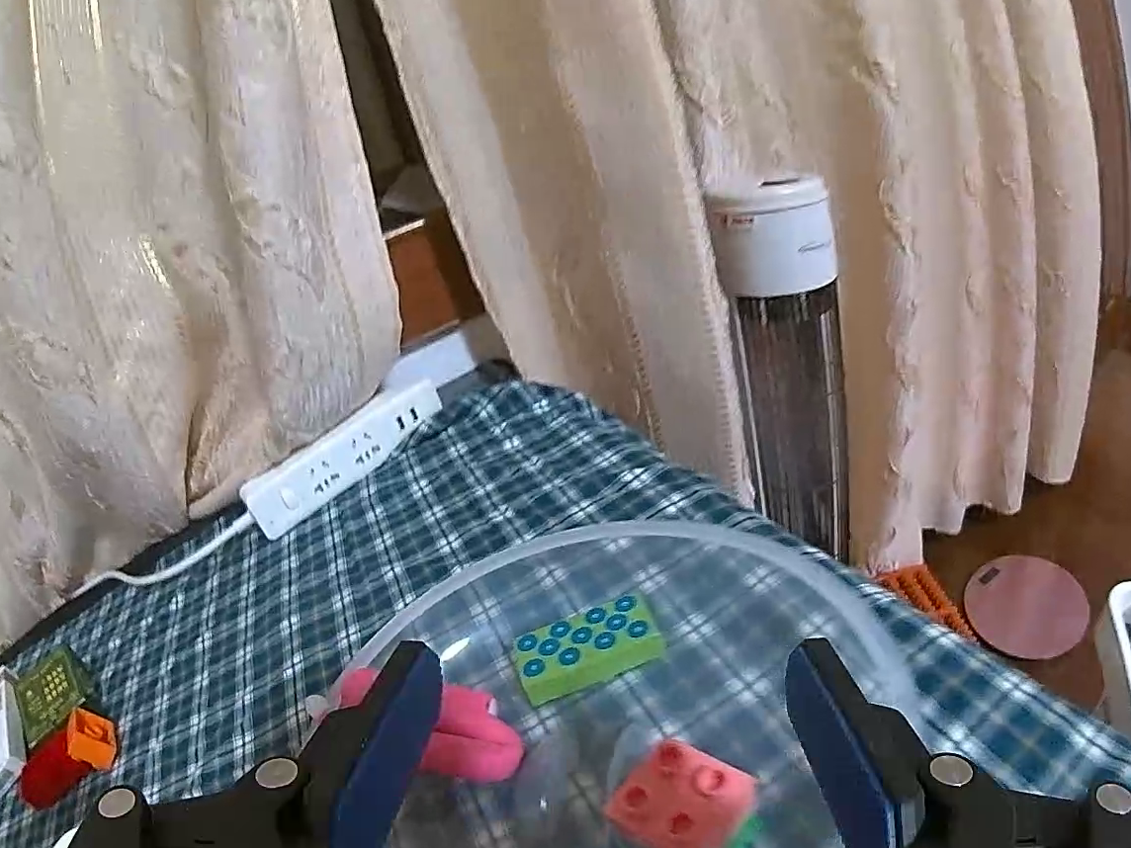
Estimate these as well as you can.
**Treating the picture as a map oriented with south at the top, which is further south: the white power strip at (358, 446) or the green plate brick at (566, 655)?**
the white power strip

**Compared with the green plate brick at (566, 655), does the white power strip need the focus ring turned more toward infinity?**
yes

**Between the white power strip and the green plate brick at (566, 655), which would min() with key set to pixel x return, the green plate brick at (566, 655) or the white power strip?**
the white power strip

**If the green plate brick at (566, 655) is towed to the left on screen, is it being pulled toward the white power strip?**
yes

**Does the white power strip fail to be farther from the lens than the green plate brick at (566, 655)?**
no

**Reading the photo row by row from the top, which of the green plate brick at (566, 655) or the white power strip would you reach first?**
the white power strip

